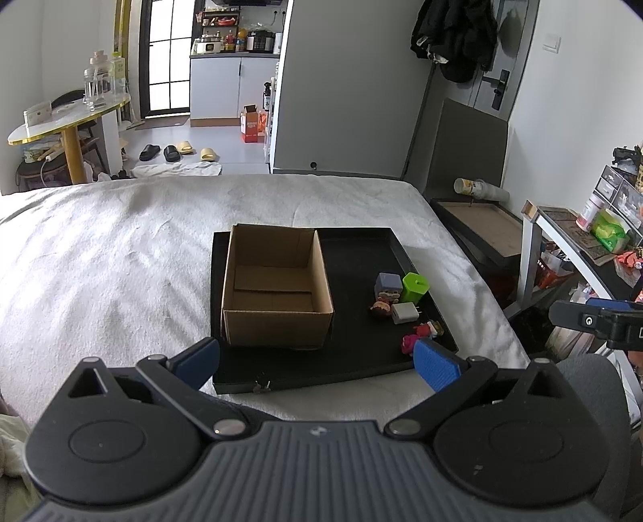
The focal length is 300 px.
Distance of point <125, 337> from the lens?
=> around 17.5 inches
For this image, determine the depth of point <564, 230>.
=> around 19.1 inches
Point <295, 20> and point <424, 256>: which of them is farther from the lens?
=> point <295, 20>
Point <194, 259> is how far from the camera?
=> around 24.0 inches
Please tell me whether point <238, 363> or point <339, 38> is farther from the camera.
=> point <339, 38>
